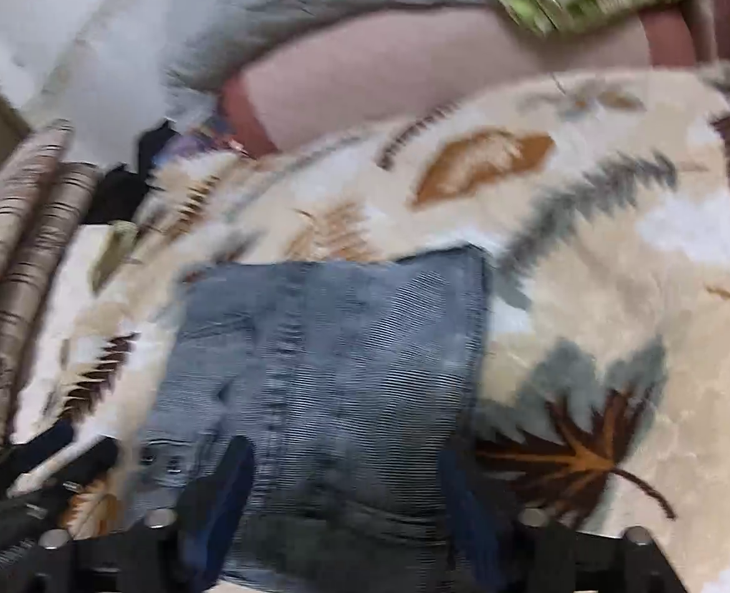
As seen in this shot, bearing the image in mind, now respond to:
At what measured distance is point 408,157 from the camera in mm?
398

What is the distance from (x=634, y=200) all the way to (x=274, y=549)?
304 millimetres

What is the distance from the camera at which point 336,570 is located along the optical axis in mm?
131

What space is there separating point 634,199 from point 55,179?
93.5 cm

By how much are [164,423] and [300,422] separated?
10.4 cm

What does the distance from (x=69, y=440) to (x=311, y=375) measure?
0.183 meters

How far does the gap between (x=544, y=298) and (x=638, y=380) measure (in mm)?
78

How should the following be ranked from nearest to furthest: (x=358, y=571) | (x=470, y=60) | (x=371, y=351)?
(x=358, y=571)
(x=371, y=351)
(x=470, y=60)

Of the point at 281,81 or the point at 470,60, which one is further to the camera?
the point at 281,81

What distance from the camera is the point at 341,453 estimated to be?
0.168 metres

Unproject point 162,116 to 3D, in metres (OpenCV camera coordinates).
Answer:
(-0.556, -0.530, 0.890)

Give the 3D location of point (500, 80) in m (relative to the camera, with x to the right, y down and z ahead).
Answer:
(0.188, -0.303, 0.445)

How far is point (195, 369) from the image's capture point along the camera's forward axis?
23.4 cm

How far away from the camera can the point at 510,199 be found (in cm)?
28.6

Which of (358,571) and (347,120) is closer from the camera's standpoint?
(358,571)

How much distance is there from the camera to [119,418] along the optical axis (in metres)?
0.312

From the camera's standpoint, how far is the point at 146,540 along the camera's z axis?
0.189 ft

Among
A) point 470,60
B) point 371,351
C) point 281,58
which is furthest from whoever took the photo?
point 281,58

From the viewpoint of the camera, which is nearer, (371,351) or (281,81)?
(371,351)

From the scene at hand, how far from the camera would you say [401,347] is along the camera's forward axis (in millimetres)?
190

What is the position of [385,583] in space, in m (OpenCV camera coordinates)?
(0.010, 0.115, 0.123)

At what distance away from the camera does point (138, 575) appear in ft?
0.155

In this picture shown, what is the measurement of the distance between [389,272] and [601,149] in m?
0.237
